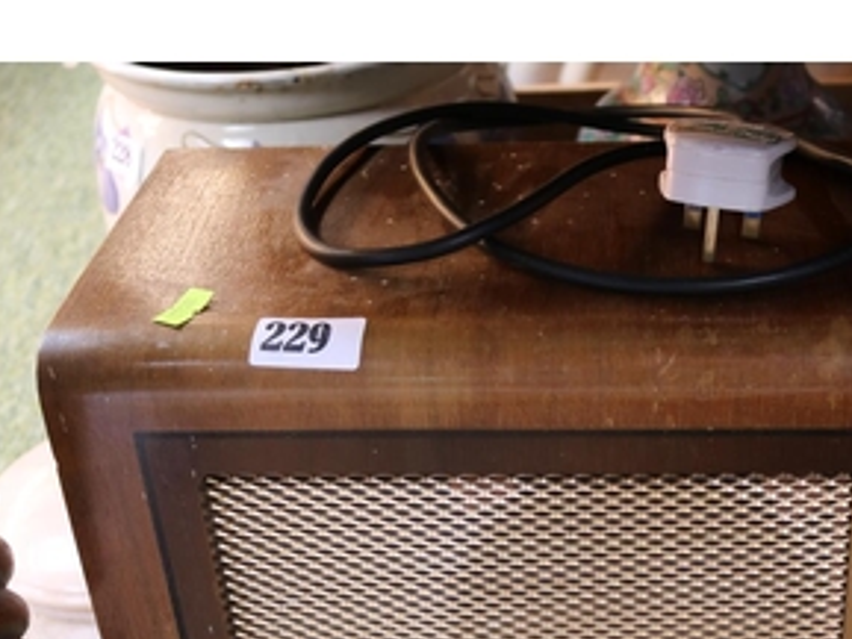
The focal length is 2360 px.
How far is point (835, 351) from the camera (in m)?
0.830
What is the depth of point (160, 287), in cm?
86.7
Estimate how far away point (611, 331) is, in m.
0.837
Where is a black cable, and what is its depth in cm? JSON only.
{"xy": [650, 145], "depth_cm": 93.1}
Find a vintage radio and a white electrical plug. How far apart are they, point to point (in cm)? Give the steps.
Vintage radio: at (688, 563), depth ≈ 88.4 cm
White electrical plug: at (723, 172), depth ≈ 84.0 cm
Gap across the image ≈ 14.0 cm
Depth gap = 88.4 - 84.0 = 4.4 cm
Straight-line distance = sqrt(gap across the image^2 + depth gap^2) = sqrt(14.0^2 + 4.4^2) = 14.7 cm
